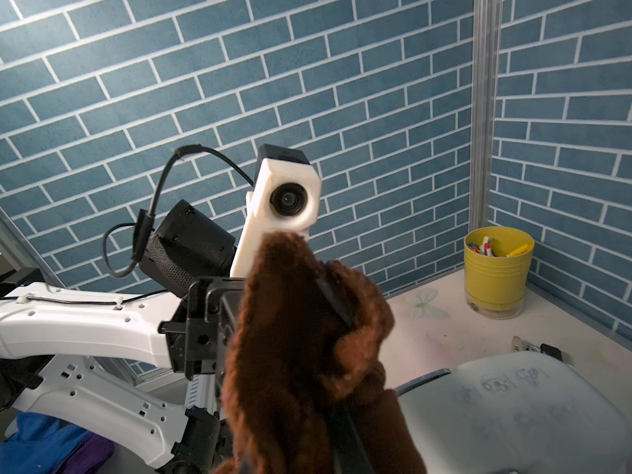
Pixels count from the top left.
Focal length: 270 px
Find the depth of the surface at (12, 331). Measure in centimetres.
23.7 cm.
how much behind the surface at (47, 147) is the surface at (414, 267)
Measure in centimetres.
32.7 cm.
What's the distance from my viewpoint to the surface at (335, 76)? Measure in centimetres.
55.2 cm.
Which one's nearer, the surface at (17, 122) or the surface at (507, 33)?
The surface at (17, 122).
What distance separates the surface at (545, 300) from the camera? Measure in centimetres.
62.0 cm.
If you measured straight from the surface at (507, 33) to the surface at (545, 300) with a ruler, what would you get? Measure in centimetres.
52.1 cm.
